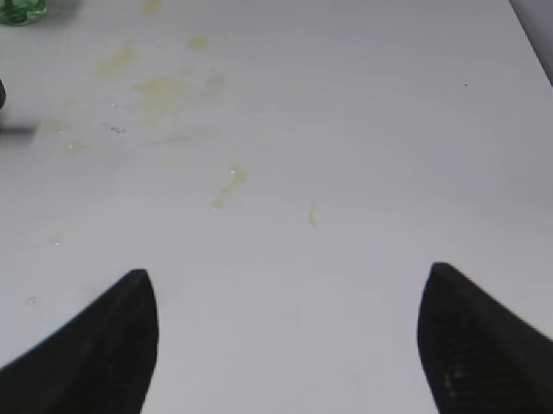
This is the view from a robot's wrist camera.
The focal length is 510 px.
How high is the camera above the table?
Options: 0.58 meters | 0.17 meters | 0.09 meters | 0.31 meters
0.31 meters
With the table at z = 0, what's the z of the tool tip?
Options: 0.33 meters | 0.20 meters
0.20 meters
